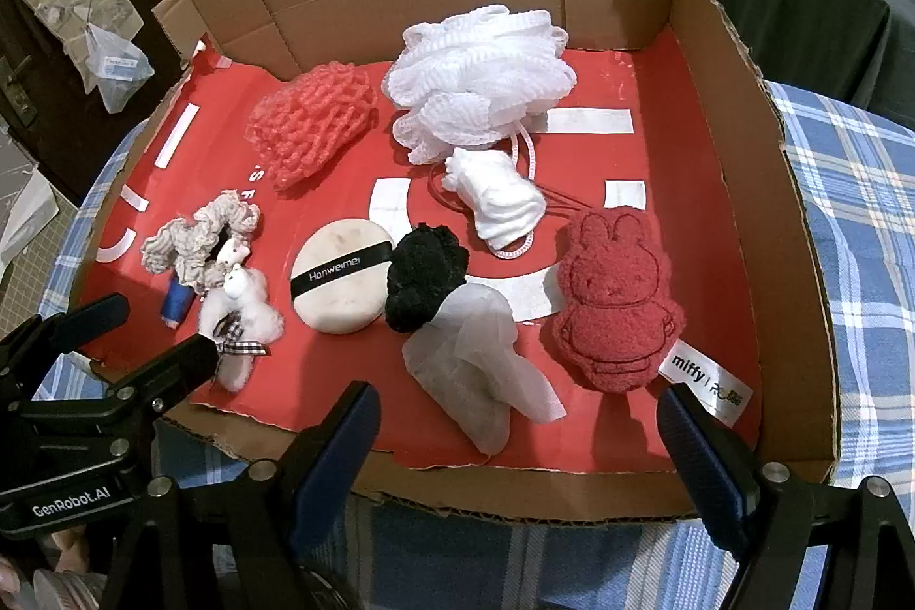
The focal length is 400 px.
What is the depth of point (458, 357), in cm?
13.9
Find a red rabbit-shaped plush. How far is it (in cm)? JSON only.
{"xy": [619, 323], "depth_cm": 12.9}
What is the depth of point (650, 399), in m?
0.143
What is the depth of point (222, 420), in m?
0.132
